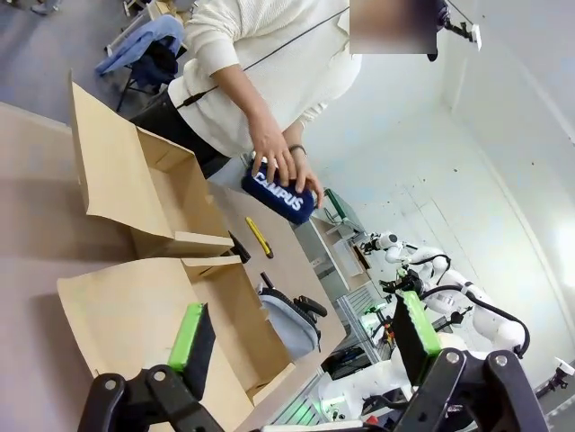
Q1. I'd like the distance from the camera to the spot at pixel (84, 159).
[A] 145cm [B] 66cm [C] 30cm [D] 14cm
A1. C

Q2. distance camera the spot at pixel (382, 328)
[A] 401cm [B] 211cm
A2. B

Q3. How far is the spot at pixel (107, 281) from where the picture was taken?
[A] 34cm [B] 17cm [C] 65cm [D] 9cm
A3. A

Q4. Please report the distance between the lens and the spot at pixel (442, 77).
[A] 203cm [B] 298cm
A4. B

Q5. Report the depth value at the spot at pixel (39, 281).
[A] 18cm [B] 31cm [C] 10cm
A5. B

